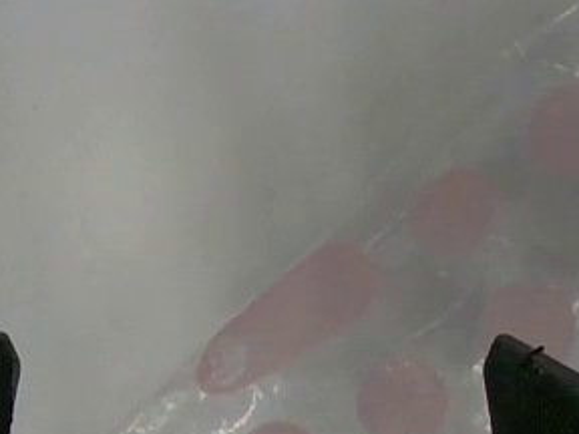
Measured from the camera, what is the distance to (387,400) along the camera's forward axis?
0.29 m

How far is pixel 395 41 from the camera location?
0.30 meters

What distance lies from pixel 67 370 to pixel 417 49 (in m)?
0.21

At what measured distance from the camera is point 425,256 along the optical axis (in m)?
0.29

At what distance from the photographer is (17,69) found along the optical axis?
37.4 centimetres

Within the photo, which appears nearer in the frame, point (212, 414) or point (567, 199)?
point (567, 199)

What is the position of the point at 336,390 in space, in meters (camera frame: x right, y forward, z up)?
(0.018, 0.304, -0.066)

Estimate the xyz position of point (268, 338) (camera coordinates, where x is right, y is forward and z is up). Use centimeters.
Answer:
(-0.9, 31.5, -4.8)

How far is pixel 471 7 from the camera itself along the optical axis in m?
0.28

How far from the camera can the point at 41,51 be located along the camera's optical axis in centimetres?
36.8

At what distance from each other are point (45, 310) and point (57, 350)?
2.0cm

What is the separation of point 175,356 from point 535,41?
187mm

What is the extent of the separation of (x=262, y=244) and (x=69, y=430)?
135 mm

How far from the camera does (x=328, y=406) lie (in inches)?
12.02

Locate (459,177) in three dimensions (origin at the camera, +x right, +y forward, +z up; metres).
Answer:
(0.060, 0.285, 0.015)

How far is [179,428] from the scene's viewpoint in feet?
1.10

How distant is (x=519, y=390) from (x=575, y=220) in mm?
158

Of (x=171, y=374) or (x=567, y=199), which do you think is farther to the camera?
(x=171, y=374)

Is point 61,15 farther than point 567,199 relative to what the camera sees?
Yes

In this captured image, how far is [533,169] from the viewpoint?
27.4 centimetres

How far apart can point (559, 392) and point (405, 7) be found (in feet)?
0.69
